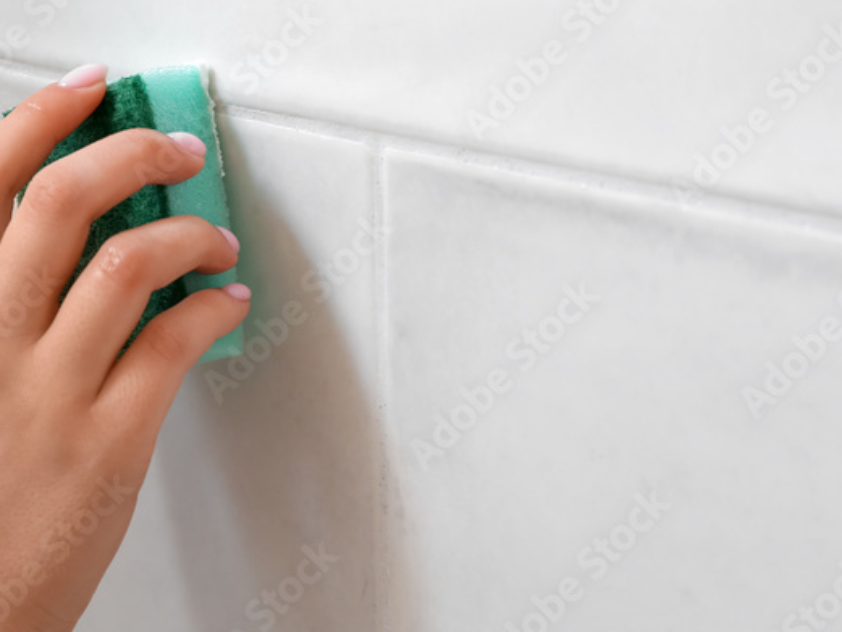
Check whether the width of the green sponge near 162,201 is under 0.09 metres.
Yes
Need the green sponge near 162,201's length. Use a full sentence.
The length of the green sponge near 162,201 is about 0.085 metres.
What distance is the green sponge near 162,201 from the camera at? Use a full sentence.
The camera is separated from the green sponge near 162,201 by 0.679 metres.
